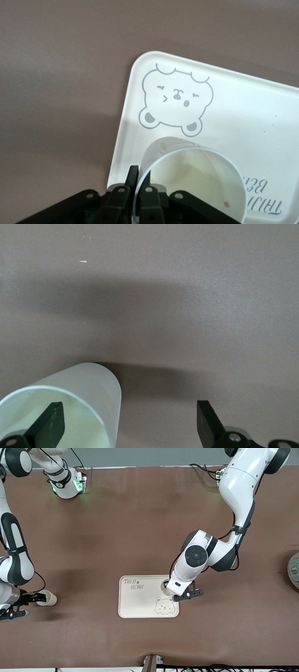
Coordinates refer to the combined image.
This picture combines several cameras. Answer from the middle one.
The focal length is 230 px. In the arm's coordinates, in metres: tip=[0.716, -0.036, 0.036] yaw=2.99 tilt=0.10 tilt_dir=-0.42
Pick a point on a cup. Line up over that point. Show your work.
Cup: at (82, 401)
Where the gripper would land: (136, 386)
Error right in the picture ≈ -0.020 m
Error up in the picture ≈ 0.022 m, after correcting for the viewing angle (in raw pixels, the point is below the landing spot)
Picture right, in the arm's axes = (cos(yaw), sin(yaw)) = (cos(2.99), sin(2.99)) = (-0.989, 0.151)
Picture up, in the arm's axes = (-sin(yaw), cos(yaw)) = (-0.151, -0.989)
Move = error right · picture right + error up · picture up = -0.020 · (-0.989, 0.151) + 0.022 · (-0.151, -0.989) = (0.016, -0.025) m
Target = tip + move = (0.716, -0.036) + (0.016, -0.025) = (0.732, -0.061) m
Length of the move = √(0.016² + (-0.025)²) = 0.030 m
Already lined up (within 0.02 m)? 0.030 ≥ 0.02, so no
